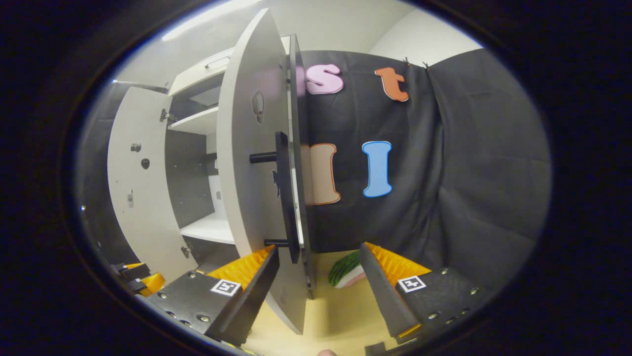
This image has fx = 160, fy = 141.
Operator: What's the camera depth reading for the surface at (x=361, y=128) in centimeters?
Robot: 66.9cm.
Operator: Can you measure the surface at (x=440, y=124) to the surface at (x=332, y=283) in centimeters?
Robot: 105.2cm.
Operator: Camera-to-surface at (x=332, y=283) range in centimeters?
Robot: 51.4cm.
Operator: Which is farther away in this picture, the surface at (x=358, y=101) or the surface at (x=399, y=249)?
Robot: The surface at (x=399, y=249).
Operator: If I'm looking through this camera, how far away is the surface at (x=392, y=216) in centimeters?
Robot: 72.8cm.
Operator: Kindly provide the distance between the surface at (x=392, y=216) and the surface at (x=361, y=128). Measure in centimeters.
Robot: 51.9cm.
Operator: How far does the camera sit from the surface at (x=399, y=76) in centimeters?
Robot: 58.6cm.
